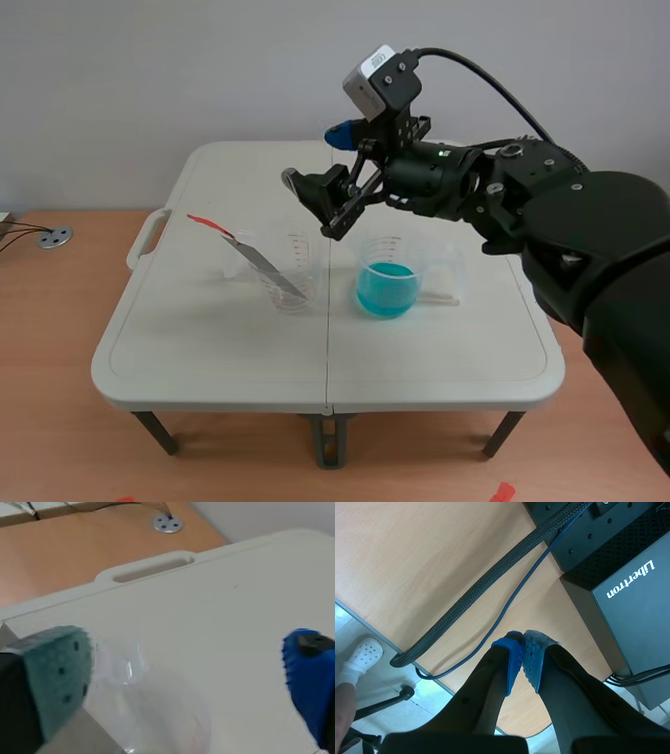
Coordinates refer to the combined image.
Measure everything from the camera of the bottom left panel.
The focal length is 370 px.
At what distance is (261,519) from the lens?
745 millimetres

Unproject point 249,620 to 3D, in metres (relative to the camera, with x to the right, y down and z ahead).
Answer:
(0.093, -0.009, 0.409)

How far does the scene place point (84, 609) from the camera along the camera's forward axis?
0.403m

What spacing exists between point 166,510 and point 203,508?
9.4 centimetres

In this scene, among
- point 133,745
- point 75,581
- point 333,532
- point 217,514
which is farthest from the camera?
point 217,514

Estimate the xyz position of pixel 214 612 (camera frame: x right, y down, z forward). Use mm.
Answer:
(54, -17, 412)

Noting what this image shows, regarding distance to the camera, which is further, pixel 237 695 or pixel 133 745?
pixel 237 695

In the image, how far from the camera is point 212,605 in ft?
1.376

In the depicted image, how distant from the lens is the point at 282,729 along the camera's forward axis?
323 millimetres

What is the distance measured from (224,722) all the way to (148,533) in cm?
63.3

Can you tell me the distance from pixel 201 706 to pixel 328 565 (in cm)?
29.2

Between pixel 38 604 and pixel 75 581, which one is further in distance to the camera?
pixel 75 581

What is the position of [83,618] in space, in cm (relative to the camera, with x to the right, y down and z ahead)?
(-8.6, -1.0, 39.5)

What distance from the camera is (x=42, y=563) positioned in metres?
0.779

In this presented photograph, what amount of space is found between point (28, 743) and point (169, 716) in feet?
0.756

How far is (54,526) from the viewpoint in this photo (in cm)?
86.7

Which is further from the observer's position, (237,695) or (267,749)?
(237,695)

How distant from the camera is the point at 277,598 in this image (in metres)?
0.434

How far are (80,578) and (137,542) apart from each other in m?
0.164

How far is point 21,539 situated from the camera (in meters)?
0.824

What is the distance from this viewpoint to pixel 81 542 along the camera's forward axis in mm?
834

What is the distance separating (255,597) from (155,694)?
17.8 centimetres

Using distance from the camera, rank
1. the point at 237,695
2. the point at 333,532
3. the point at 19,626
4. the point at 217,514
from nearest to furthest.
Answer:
1. the point at 237,695
2. the point at 19,626
3. the point at 333,532
4. the point at 217,514
